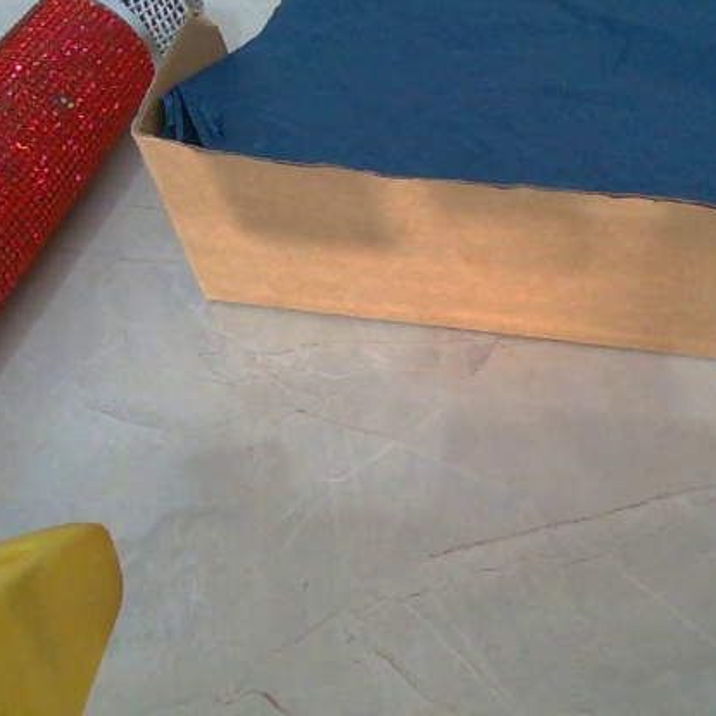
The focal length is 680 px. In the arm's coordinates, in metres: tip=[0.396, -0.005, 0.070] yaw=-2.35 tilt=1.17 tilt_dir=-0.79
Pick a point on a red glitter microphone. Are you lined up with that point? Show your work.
Red glitter microphone: pixel (2, 159)
Spot straight below the gripper: (448, 658)
Offset right in the image ≈ -0.115 m
Offset up in the image ≈ 0.106 m
Image right, in the arm's axes = (cos(yaw), sin(yaw)) = (cos(-2.35), sin(-2.35)) = (-0.703, -0.711)
Image up, in the arm's axes = (-sin(yaw), cos(yaw)) = (0.711, -0.703)
Move = offset right × image right + offset up × image up = -0.115 × (-0.703, -0.711) + 0.106 × (0.711, -0.703) = (0.156, 0.007) m
Target = tip + move = (0.396, -0.005) + (0.156, 0.007) = (0.552, 0.002) m
Distance to move = √(0.156² + 0.007²) = 0.156 m
Lined up (within 0.02 m)? 0.156 ≥ 0.02, so no
